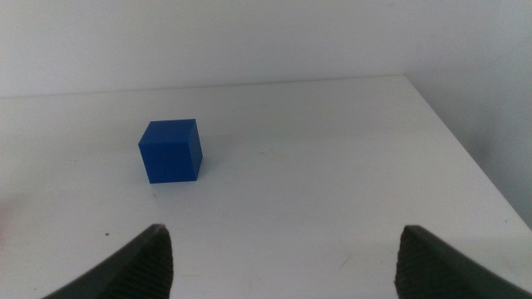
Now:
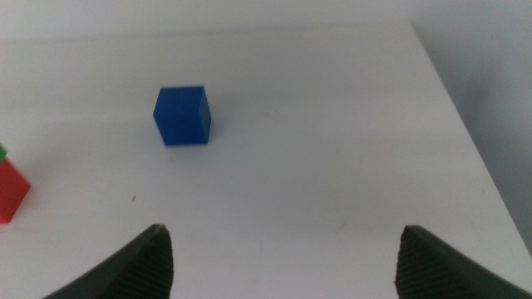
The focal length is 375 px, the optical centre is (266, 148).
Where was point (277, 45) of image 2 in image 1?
[272, 95]
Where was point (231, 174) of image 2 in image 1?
[221, 208]
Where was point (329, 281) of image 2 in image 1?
out of view
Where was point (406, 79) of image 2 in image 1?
[407, 119]
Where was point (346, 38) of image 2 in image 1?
[341, 88]
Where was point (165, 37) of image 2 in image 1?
[160, 91]
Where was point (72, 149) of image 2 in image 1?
[46, 188]
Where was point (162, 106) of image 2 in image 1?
[150, 137]
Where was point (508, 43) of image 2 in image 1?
[505, 93]
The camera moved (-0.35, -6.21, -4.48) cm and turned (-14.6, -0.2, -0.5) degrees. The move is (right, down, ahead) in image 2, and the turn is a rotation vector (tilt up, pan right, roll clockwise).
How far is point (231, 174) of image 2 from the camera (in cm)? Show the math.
Same point in image 1: (221, 208)
Lens distortion: small
With the camera's turn undone = (221, 208) rotated by (14.6, 0.2, 0.5) degrees = (223, 111)
Parallax in y = 111 - 174 = -63 px
Pixels from centre = 111 - 148 = -37 px
Depth = (focal length · move down - pixels from centre · move ahead) / parallax = (375 · (-6.21) - (-37) · (-4.48)) / (-63) = (-2328.75 - 165.76) / (-63) = -2494.51 / (-63) = 39.6 cm
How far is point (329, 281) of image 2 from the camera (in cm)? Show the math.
Same point in image 1: out of view, so can't triangulate
Depth ≈ 31.8 cm
